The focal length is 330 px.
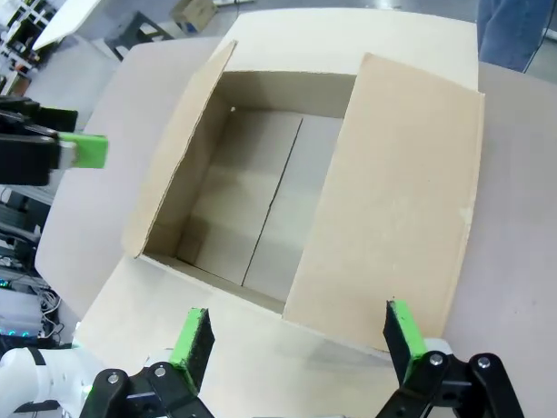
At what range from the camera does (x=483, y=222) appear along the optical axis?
0.321 metres

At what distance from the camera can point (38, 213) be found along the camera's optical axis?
70.53 inches

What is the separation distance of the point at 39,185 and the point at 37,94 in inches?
172.22

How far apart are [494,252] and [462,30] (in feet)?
0.847

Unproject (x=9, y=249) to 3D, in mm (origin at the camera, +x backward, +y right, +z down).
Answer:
(-1718, -1859, 262)

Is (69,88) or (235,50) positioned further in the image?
(69,88)

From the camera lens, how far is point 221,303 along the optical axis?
11.76 inches

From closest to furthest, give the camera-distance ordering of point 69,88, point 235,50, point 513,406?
point 513,406, point 235,50, point 69,88

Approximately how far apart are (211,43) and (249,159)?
0.302 metres

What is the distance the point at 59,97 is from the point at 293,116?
135.83 inches

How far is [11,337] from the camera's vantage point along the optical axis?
1.395 metres

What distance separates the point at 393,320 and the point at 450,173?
16.7 centimetres

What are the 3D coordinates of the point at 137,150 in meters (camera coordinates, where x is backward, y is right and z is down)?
(-0.565, -0.260, -0.109)

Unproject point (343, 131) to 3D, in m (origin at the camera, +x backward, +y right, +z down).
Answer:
(-0.258, 0.052, -0.063)

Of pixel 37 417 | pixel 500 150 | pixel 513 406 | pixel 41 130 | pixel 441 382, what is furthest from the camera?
pixel 37 417

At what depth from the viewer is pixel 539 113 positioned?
1.058 feet

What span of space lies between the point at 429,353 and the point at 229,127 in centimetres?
44.7

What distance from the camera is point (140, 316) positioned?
31.3 cm

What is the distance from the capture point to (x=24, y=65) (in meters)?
3.398

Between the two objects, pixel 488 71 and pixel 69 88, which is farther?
pixel 69 88

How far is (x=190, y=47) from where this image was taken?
23.79 inches

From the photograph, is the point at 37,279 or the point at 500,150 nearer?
the point at 500,150

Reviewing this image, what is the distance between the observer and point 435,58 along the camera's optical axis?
0.296 metres
